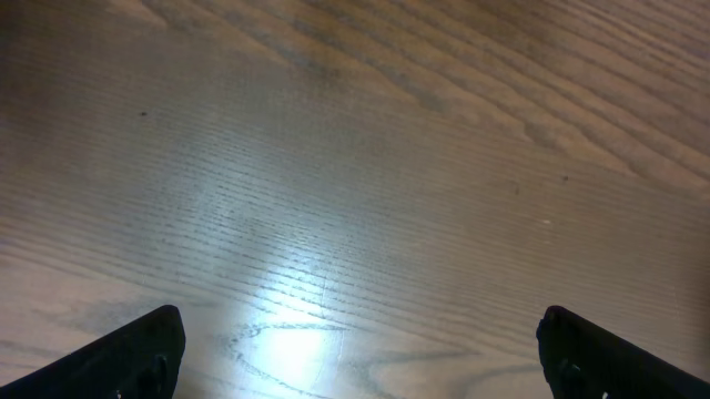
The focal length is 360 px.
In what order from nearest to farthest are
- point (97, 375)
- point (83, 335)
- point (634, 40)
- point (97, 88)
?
point (97, 375) → point (97, 88) → point (634, 40) → point (83, 335)

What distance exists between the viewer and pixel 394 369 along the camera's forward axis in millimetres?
309

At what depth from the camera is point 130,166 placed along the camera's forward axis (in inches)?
9.36

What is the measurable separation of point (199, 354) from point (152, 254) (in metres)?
0.091

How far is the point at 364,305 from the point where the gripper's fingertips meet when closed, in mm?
198

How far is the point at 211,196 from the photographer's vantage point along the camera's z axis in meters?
0.249

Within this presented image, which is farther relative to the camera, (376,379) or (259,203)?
(376,379)

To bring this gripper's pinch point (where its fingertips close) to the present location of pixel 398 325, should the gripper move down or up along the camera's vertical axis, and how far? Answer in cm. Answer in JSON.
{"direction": "down", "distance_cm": 6.9}

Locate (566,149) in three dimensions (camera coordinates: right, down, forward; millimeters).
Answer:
(153, -38, 263)

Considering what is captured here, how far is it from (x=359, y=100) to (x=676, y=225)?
278 millimetres

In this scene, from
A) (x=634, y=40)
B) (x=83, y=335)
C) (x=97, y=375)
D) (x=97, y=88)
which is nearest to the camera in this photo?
(x=97, y=375)

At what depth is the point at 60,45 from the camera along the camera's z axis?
0.213m

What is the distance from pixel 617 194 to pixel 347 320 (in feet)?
0.767

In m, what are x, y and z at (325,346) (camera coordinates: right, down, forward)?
(-0.027, 0.120, 0.295)

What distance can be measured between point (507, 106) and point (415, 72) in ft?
0.229

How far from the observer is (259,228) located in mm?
259

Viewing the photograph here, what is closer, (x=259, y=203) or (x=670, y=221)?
(x=259, y=203)

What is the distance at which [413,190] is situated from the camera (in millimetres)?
261

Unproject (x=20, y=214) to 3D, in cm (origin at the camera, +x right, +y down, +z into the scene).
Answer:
(-22.7, 0.9, 24.0)

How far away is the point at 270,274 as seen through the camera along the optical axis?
271 millimetres

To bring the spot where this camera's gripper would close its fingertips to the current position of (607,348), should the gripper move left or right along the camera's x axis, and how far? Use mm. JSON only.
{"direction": "right", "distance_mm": 50}

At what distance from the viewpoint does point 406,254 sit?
0.907 ft

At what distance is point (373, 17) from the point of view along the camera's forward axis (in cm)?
22.4

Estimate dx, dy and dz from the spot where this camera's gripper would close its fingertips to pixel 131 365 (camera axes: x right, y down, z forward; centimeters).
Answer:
(-4.7, 0.1, -2.1)

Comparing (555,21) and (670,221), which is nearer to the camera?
(555,21)

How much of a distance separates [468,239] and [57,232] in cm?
29.5

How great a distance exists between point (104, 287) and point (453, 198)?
26.4 cm
